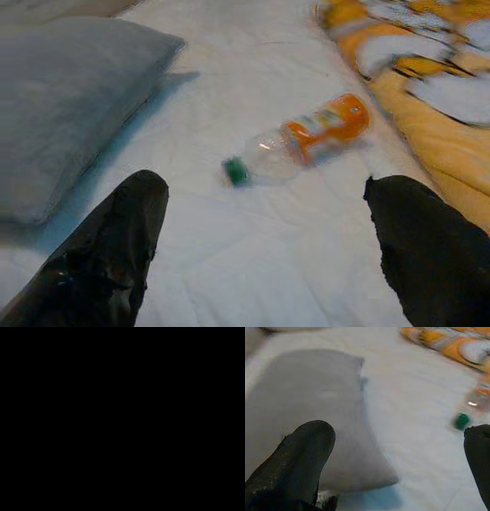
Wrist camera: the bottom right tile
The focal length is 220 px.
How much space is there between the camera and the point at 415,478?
36.2cm

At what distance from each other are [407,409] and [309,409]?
0.252m

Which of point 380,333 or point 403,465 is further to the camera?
point 380,333

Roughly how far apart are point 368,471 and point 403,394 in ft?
1.029

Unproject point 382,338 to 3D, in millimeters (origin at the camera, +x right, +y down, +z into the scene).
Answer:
(65, -333, 892)

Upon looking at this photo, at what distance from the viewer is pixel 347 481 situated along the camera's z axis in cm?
27.9

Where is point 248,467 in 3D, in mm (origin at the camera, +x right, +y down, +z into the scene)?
(-150, 61, 280)

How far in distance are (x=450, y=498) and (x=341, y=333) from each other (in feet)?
2.876

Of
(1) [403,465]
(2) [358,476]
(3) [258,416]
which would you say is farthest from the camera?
(1) [403,465]

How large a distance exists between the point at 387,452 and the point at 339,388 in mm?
147

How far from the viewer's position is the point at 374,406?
530 millimetres

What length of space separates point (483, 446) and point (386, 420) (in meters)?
0.398

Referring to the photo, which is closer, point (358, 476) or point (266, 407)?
point (358, 476)

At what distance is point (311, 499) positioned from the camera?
7.8cm

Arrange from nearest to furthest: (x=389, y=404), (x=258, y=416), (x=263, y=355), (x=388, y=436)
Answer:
(x=258, y=416)
(x=388, y=436)
(x=389, y=404)
(x=263, y=355)

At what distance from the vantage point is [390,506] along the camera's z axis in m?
0.336

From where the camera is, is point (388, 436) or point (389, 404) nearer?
point (388, 436)

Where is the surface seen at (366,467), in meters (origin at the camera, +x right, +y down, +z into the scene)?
(-0.001, 0.065, 0.286)

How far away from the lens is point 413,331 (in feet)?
2.680

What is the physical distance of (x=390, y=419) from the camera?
1.577ft

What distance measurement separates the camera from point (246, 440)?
0.991 feet

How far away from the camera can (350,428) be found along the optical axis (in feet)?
1.034

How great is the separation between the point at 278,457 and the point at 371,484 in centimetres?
23.0
